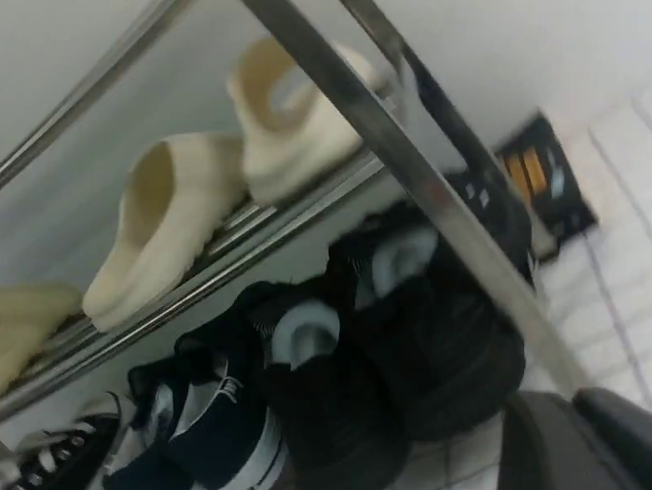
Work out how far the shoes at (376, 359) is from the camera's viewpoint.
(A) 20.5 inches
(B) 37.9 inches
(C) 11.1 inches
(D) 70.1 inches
(A) 20.5 inches
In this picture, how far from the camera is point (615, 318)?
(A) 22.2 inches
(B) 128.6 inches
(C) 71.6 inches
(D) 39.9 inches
(A) 22.2 inches
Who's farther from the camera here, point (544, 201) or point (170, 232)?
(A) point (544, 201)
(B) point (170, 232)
(A) point (544, 201)
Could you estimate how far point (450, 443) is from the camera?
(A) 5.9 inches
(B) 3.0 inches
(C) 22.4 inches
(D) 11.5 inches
(C) 22.4 inches
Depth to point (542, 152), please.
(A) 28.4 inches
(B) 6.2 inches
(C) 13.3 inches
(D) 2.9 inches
(A) 28.4 inches
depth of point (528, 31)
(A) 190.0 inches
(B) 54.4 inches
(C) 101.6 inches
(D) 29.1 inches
(D) 29.1 inches
